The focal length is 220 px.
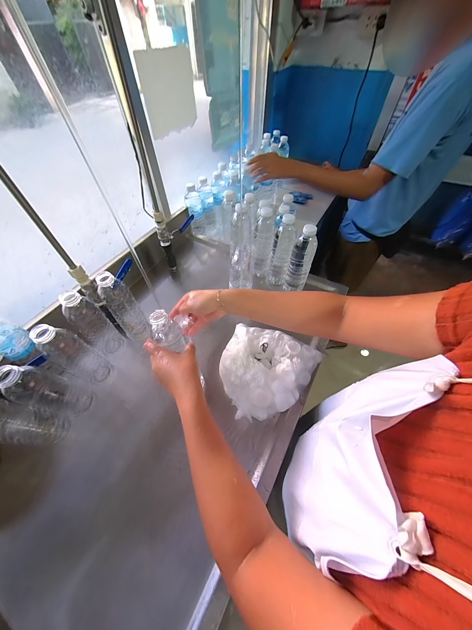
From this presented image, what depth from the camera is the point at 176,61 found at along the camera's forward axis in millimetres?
643

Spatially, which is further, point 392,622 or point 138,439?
point 138,439

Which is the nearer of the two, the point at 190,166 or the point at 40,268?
the point at 40,268

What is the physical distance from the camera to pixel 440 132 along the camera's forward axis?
1.934 feet

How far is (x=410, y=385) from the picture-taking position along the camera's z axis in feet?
0.787

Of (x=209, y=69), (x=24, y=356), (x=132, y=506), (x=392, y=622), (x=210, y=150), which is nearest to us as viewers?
(x=392, y=622)

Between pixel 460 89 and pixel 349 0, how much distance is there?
0.624 meters

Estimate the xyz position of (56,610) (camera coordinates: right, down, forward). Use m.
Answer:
(-0.258, 0.426, 0.318)

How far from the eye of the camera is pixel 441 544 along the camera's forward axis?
0.144 metres

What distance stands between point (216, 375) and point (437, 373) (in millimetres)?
419

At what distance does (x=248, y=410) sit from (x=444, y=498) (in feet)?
1.000

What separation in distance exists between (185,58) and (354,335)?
88.3 centimetres

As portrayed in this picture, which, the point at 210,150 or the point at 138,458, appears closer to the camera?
the point at 138,458

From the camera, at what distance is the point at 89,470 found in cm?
44.3

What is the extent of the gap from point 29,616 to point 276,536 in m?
0.387

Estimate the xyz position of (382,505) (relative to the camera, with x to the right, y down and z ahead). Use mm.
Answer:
(122, 159, 184)

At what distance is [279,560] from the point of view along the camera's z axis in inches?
9.13

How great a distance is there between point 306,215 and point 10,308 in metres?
1.061

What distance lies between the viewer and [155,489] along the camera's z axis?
429 millimetres

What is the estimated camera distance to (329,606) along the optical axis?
7.82 inches

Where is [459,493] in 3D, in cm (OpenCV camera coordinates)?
(15.7, 12.5, 15.5)

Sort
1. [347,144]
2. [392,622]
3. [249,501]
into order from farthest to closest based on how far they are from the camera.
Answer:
[347,144], [249,501], [392,622]

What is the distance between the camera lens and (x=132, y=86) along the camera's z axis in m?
0.520
